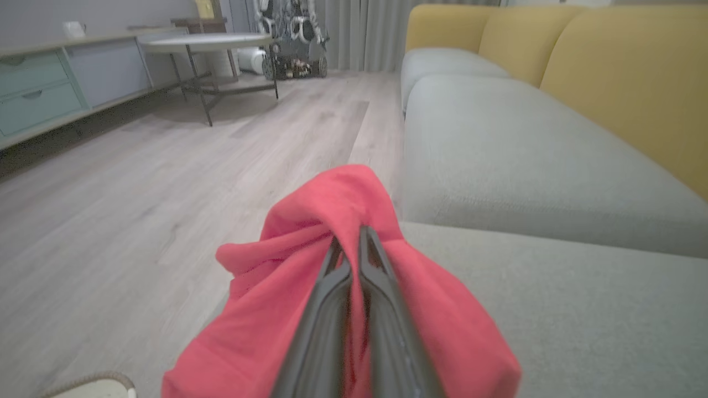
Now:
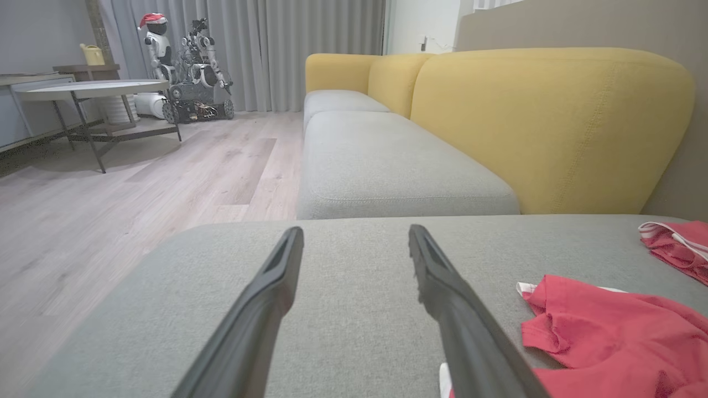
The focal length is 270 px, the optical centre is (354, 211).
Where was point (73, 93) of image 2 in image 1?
[187, 46]
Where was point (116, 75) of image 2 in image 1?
[223, 28]
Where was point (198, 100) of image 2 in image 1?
[295, 57]
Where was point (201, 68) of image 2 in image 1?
[300, 22]
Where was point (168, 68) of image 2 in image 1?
[269, 22]
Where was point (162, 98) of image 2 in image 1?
[262, 53]
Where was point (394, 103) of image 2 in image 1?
[518, 67]
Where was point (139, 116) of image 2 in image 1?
[241, 71]
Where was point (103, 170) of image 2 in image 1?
[210, 123]
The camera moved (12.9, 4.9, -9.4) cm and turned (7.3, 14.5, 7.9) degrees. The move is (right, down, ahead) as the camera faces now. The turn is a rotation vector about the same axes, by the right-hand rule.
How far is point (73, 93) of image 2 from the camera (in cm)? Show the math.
In image 1: (187, 46)
Lens distortion: too large to triangulate
Depth ≈ 133.6 cm
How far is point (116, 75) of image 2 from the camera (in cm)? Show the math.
In image 1: (223, 28)
Lens distortion: too large to triangulate
Depth ≈ 239.4 cm
